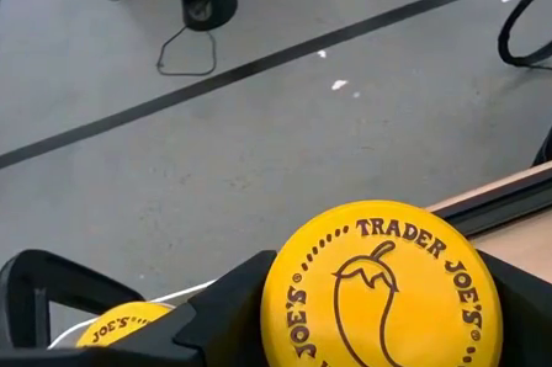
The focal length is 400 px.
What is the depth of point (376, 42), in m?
1.49
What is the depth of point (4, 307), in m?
0.22
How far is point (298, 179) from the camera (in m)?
1.28
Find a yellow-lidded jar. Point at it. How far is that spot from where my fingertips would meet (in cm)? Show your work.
Where the fingertips would meet: at (365, 273), depth ≈ 11.0 cm
Yellow-lidded jar: at (381, 309), depth ≈ 7.6 cm
Forward = object depth − fingertip depth = 7.6 − 11.0 = -3.4 cm
Right of the fingertips ≈ 0.0 cm
Down from the fingertips ≈ 0.1 cm
Distance = √(forward² + right² + down²) = √((-3.4)² + 0.0² + 0.1²) = 3.4 cm
